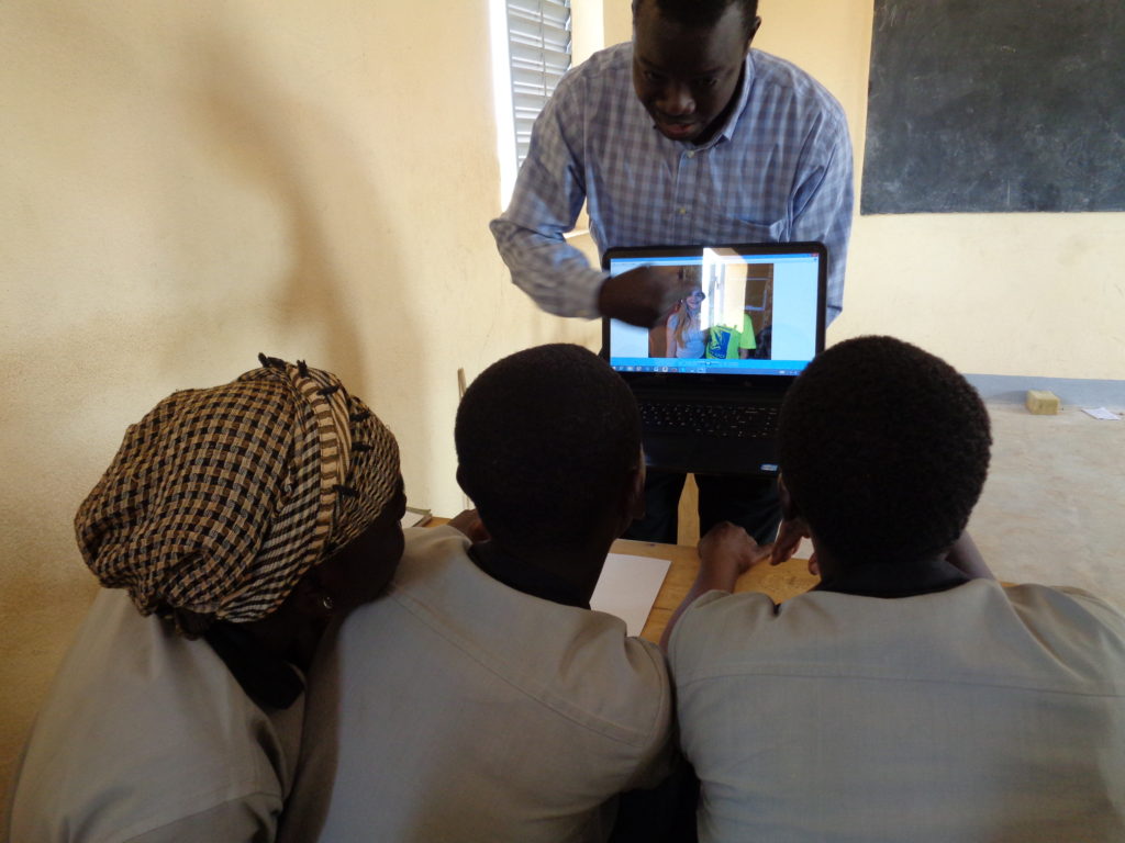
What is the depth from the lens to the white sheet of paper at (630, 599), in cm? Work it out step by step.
Edges: (660, 558), (629, 635)
Real span parallel to the image plane ≈ 12.0 cm
Apparent span = sqrt((660 - 629)^2 + (635 - 558)^2) = 83 px
Focal length ≈ 740 px
Distance from the camera = focal length * real span / apparent span = 740 * 12.0 / 83 = 107.0 cm
